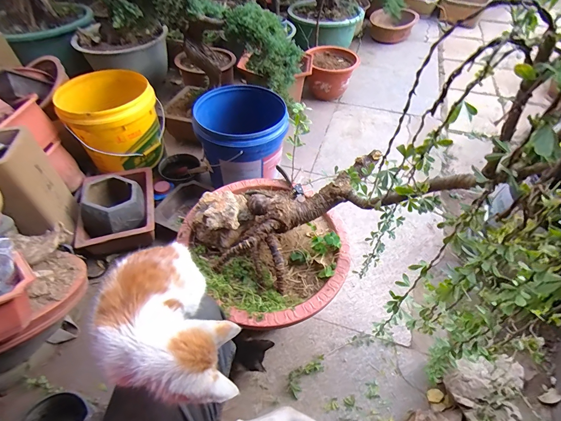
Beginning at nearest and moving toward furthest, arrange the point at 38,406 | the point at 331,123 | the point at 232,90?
the point at 38,406
the point at 232,90
the point at 331,123

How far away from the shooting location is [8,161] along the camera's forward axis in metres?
0.718

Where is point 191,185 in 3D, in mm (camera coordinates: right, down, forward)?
(-341, -94, 1140)

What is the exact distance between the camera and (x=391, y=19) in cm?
204.9

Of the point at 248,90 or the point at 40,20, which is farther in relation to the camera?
the point at 40,20

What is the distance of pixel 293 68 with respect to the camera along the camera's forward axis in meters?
1.150

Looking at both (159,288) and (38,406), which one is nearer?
(159,288)

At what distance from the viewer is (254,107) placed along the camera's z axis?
111.8 cm

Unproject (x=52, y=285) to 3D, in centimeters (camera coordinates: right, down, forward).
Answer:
(-53.0, 17.4, 69.2)

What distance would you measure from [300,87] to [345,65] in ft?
1.167

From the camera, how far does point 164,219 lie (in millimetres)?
1078

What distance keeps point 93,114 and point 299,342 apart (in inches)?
38.05

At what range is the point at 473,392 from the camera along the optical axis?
675mm

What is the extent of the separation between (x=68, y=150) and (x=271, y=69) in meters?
0.832

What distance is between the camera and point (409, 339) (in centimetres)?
86.4

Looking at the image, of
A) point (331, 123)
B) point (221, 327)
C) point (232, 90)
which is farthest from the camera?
point (331, 123)

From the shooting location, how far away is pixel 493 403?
2.159 feet

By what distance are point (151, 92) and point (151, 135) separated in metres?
0.151

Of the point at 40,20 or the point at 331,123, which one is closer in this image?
the point at 331,123

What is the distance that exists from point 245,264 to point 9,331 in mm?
457

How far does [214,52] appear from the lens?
1.602 meters

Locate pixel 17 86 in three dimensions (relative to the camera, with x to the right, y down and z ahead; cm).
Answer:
(-98.7, -46.4, 111.7)

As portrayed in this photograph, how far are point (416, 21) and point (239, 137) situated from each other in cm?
197.5
